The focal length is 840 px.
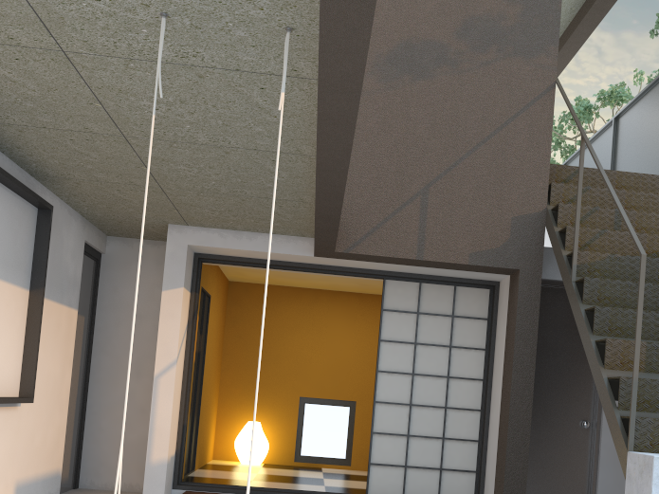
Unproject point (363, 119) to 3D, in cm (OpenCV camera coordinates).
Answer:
(26, -95, 653)

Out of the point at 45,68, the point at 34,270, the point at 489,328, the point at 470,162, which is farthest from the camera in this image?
the point at 489,328

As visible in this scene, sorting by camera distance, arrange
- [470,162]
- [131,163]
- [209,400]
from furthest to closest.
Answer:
[209,400]
[470,162]
[131,163]

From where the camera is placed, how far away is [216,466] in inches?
337

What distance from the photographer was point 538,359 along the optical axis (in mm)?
6655

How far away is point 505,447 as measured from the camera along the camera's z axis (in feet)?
20.1

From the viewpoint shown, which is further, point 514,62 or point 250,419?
point 250,419

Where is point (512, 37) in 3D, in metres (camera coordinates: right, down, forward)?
(1.42, -1.61, 6.68)

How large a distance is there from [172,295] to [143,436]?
1437 millimetres

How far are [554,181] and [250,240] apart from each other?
246 cm

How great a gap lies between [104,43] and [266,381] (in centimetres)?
670

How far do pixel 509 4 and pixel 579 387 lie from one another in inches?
120

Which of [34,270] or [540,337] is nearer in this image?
[34,270]

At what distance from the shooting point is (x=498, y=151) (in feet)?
21.4

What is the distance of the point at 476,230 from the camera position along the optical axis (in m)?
6.40

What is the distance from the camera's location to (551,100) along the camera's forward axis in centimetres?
660

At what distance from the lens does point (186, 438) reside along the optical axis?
7256 millimetres

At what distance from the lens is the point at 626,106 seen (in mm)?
8211

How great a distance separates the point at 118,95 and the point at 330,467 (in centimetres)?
649

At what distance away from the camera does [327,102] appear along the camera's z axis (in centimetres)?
324

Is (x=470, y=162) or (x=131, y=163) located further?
(x=470, y=162)

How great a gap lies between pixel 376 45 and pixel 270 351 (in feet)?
13.8

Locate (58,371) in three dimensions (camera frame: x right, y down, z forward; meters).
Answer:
(-2.00, 0.92, 6.26)
